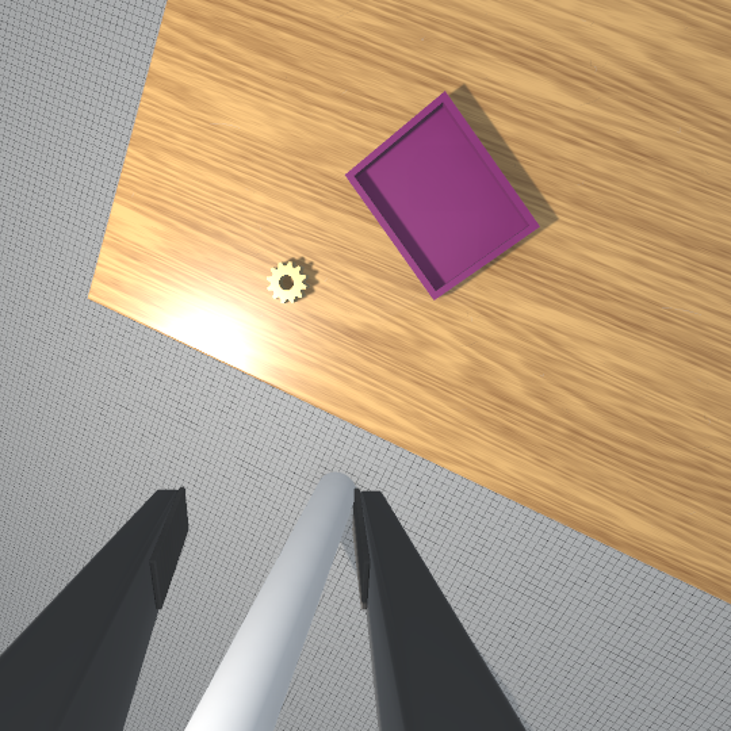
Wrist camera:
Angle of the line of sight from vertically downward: 14°
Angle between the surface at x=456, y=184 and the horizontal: 0°
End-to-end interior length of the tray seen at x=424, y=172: 0.09 metres
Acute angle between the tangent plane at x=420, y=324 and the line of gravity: 90°
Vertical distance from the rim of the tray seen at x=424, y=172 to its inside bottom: 0.01 metres
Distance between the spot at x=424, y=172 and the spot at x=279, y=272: 0.11 metres
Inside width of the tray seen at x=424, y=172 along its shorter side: 0.07 metres
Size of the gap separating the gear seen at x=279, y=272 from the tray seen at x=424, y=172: 0.06 metres
